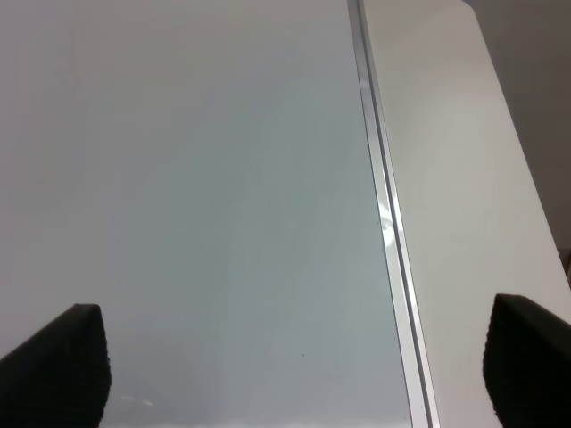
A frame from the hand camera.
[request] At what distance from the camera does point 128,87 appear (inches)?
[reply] 18.5 in
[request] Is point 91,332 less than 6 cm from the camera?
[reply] No
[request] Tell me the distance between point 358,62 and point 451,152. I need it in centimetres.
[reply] 13.1 cm
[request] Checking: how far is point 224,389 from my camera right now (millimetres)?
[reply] 347 mm
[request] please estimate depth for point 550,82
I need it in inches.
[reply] 35.2 in
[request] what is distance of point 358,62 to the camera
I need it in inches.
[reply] 21.7 in
